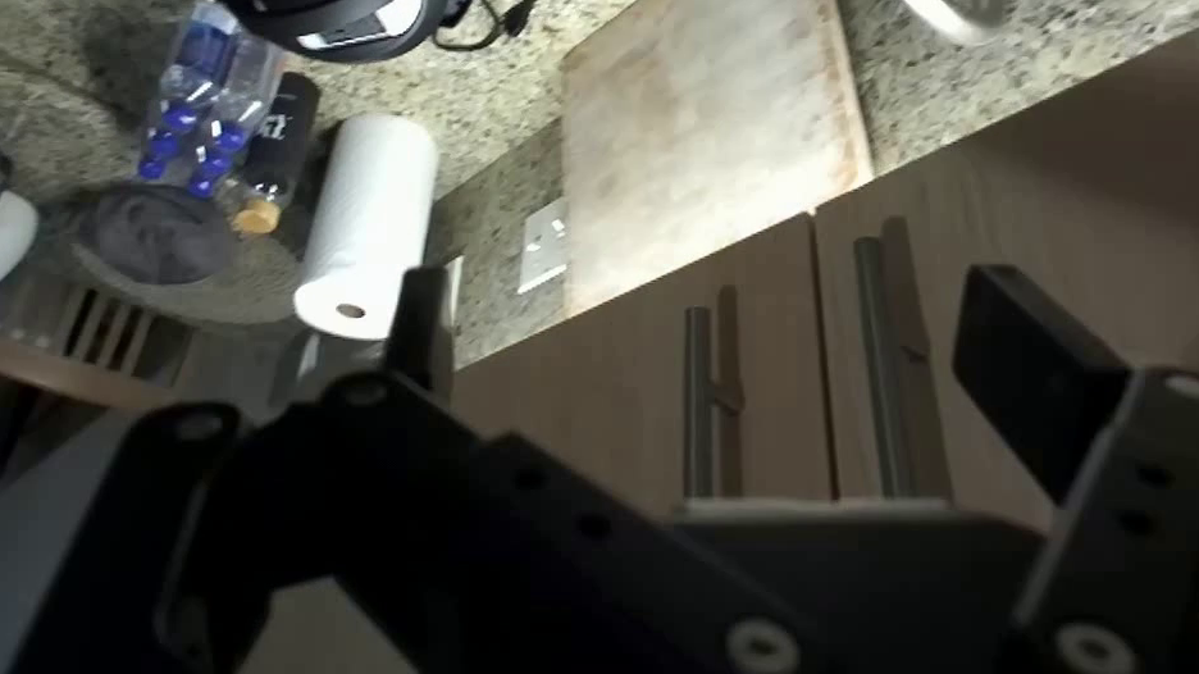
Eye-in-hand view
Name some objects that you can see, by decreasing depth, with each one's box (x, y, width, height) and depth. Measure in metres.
white paper towel roll: [293, 114, 145, 226], 1.240 m
black bottle: [234, 72, 86, 162], 1.216 m
clear plastic water bottle: [187, 31, 96, 166], 1.137 m

